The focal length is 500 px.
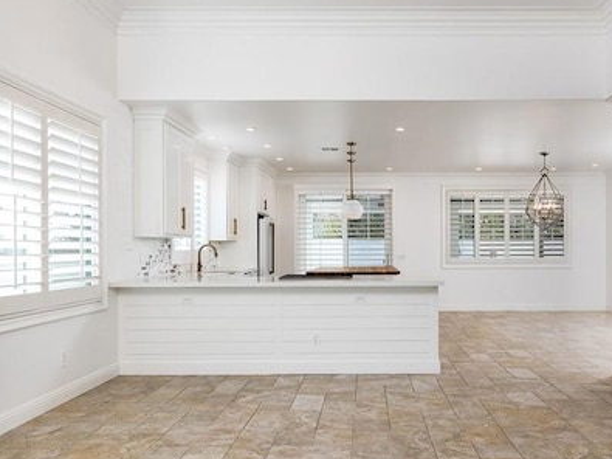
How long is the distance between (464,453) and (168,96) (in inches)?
158

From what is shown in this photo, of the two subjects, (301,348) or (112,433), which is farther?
(301,348)

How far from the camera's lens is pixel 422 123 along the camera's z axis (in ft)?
18.3

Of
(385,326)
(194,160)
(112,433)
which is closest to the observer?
(112,433)

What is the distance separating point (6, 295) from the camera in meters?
3.56

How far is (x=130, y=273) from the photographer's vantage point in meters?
5.17

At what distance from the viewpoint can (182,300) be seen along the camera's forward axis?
505 cm

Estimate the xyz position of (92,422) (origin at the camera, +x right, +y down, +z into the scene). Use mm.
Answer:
(-1459, 1342, 3656)

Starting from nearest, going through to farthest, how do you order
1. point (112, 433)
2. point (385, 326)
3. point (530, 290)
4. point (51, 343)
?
point (112, 433) → point (51, 343) → point (385, 326) → point (530, 290)

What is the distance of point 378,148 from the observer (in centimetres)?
710

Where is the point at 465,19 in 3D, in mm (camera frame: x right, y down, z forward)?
(1477, -1929, 4554)

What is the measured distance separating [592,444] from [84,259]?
4.06m

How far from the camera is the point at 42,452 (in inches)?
125

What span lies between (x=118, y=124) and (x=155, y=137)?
369mm

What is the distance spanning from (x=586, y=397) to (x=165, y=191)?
4.30 m

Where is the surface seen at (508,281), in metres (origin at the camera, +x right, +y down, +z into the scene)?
(3.92, 1.00, 9.26)

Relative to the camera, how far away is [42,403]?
12.7 ft

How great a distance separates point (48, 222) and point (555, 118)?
16.0ft

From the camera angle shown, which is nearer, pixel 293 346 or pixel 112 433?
pixel 112 433

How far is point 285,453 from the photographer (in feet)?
9.62

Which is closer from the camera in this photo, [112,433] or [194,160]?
[112,433]

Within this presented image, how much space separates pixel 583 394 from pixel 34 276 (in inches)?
169

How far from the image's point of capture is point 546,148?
22.4 feet
